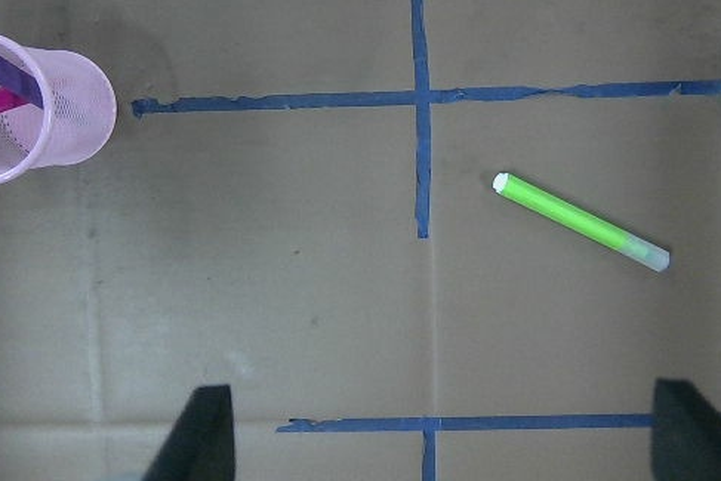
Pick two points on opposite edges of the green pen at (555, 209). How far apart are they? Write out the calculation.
Actual span ≈ 13.6 cm
Opposite edges: (494, 179), (668, 264)
Apparent span = √((668 - 494)² + (264 - 179)²) = 194 px
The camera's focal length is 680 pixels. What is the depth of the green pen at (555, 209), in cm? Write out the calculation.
Depth = focal length × actual span / apparent span = 680 × 13.6 / 194 = 47.7 cm
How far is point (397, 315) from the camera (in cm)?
49.8
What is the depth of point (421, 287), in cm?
49.7
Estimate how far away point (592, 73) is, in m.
0.483
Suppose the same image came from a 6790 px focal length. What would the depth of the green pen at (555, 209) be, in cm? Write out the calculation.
Depth = focal length × actual span / apparent span = 6790 × 13.6 / 194 = 476.0 cm
